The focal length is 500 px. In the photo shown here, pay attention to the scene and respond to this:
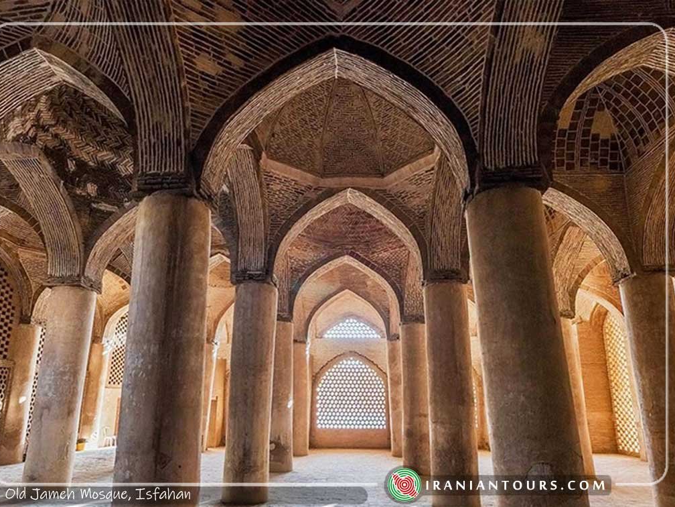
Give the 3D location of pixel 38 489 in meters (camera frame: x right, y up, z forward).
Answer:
(-4.52, -3.57, 7.52)

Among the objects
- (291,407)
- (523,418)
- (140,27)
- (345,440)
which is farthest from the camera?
(345,440)

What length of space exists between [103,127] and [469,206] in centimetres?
633

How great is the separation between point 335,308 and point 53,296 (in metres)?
12.6

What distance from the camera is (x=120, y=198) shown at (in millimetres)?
9153

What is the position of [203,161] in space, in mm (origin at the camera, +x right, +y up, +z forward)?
(-1516, 1038, 5670)

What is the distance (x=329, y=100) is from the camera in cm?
929

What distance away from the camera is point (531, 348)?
4609mm

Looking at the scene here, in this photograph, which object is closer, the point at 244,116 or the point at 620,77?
the point at 244,116

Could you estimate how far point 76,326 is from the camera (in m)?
8.44

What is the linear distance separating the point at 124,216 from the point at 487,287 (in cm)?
685

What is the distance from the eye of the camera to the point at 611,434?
52.0 ft

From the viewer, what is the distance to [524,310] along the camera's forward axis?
474 cm

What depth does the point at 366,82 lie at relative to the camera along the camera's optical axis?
21.5 feet

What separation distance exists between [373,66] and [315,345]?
15451 millimetres

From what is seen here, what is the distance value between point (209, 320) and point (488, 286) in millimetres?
12691

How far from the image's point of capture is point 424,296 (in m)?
8.80

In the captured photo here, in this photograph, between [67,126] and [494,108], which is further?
[67,126]

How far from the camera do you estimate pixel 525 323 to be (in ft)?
15.4

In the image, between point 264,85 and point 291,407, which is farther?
point 291,407

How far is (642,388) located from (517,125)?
4.42 metres

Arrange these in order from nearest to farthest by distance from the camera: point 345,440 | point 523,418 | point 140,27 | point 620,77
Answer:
point 523,418, point 140,27, point 620,77, point 345,440

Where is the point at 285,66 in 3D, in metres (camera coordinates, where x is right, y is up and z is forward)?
(-0.63, 2.26, 6.07)
